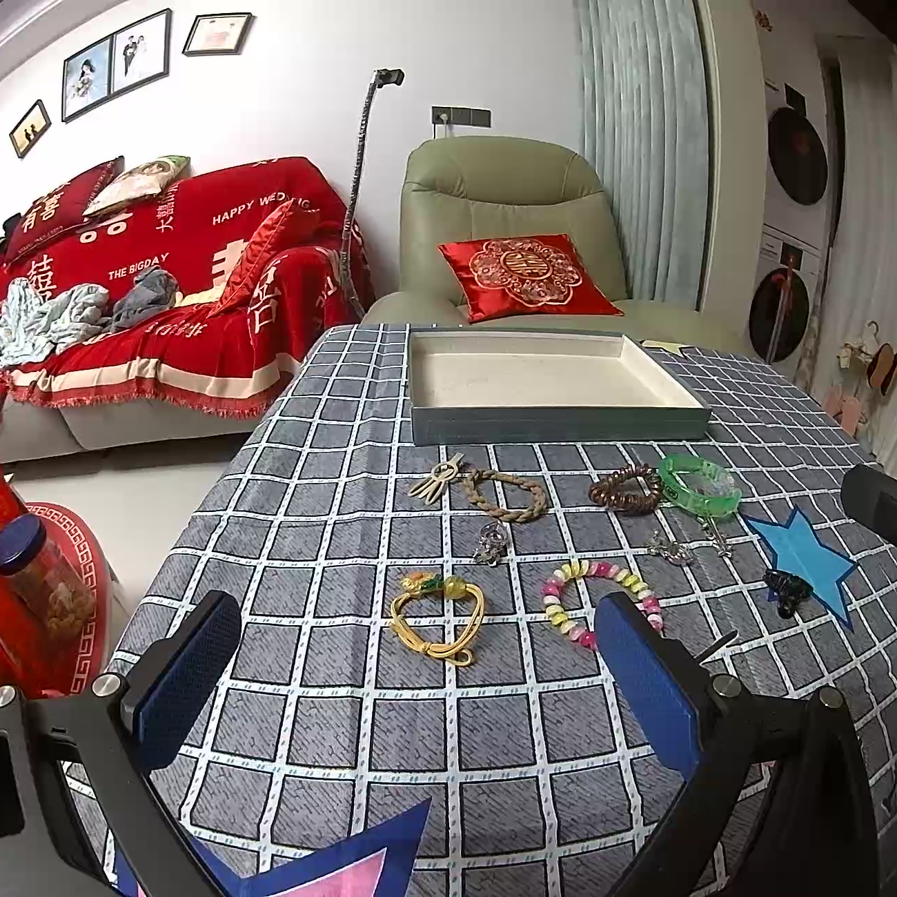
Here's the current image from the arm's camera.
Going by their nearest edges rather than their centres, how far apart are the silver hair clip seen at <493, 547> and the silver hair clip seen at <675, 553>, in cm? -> 9.7
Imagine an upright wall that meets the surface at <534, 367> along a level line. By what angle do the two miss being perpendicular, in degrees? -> 0
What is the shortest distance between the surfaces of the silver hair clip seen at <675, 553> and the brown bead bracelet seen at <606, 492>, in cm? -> 2.2
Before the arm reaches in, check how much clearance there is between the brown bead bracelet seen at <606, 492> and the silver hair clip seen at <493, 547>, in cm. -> 7.0
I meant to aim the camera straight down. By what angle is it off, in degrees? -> 56
